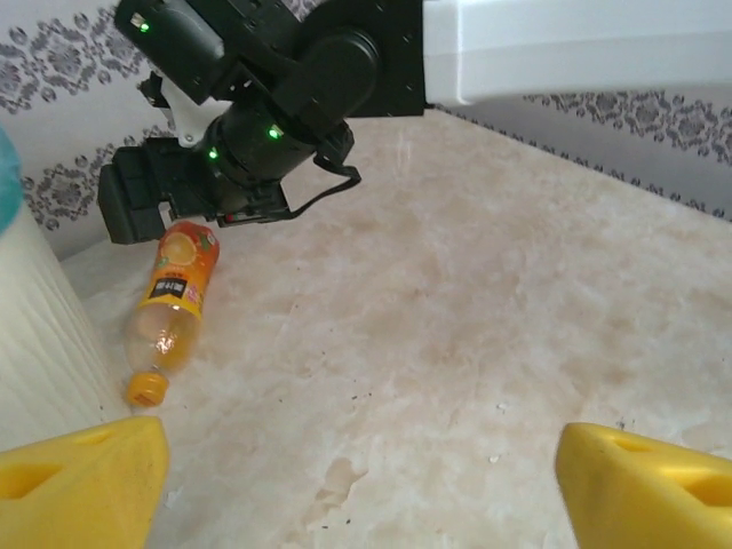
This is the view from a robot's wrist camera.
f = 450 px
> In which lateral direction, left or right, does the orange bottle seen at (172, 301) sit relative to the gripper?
Left
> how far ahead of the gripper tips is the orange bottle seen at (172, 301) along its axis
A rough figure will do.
Around 29 cm
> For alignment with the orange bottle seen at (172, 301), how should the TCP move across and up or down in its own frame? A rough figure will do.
Left: 17 cm, then down: 13 cm
